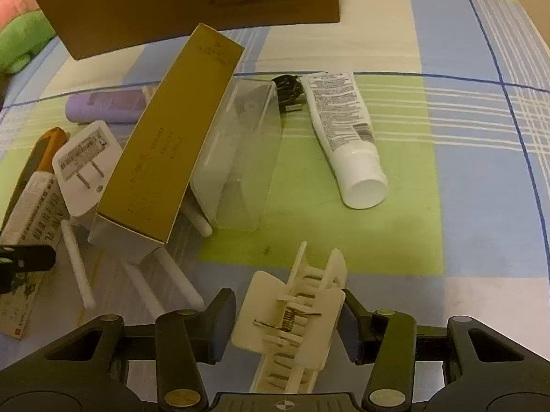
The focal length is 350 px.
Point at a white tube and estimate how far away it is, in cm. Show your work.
Pixel: (338, 110)
Edge pixels: (321, 146), (372, 132)
Apparent size = √((372 - 321)² + (146 - 132)²) = 53 px
True size ≈ 3.5 cm
Depth = focal length × true size / apparent size = 350 × 3.5 / 53 = 23.1 cm
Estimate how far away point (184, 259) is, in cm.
21.4
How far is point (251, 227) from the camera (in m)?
0.212
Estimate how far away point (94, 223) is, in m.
0.140
